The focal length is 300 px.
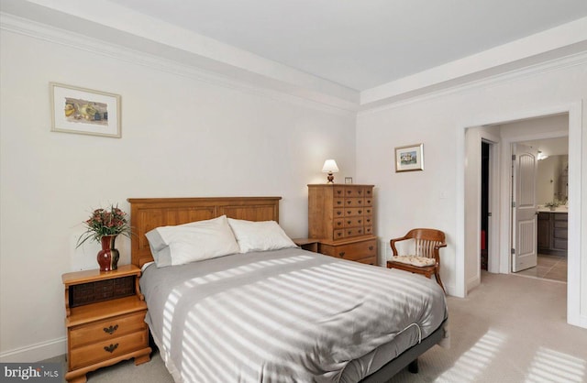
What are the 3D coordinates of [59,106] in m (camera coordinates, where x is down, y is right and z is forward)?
(-0.68, -1.88, 2.43)

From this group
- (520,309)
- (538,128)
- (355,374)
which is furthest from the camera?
(538,128)

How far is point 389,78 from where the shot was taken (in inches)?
153

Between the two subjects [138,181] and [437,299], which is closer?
[437,299]

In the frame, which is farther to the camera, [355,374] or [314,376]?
[355,374]

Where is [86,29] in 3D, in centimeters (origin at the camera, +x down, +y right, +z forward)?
(-128, -163, 240)

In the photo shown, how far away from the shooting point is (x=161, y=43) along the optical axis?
2.61 metres

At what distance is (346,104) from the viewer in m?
4.38

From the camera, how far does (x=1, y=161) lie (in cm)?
221

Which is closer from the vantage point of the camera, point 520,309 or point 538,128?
point 520,309

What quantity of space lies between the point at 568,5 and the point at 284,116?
9.22 feet

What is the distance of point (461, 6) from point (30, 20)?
10.8ft

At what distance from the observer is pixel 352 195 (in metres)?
4.04

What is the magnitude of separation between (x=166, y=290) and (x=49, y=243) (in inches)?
46.3

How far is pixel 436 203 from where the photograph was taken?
392 centimetres

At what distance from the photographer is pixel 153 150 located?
2904 millimetres

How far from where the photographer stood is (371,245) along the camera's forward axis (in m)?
4.19

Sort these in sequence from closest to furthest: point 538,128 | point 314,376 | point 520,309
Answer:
point 314,376, point 520,309, point 538,128

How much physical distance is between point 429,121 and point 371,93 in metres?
0.87

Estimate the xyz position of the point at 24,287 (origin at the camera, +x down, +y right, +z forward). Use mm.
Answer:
(727, -2041, 2303)

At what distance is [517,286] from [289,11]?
442 centimetres

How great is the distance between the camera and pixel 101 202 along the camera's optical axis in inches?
103

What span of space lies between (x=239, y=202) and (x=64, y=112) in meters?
1.76
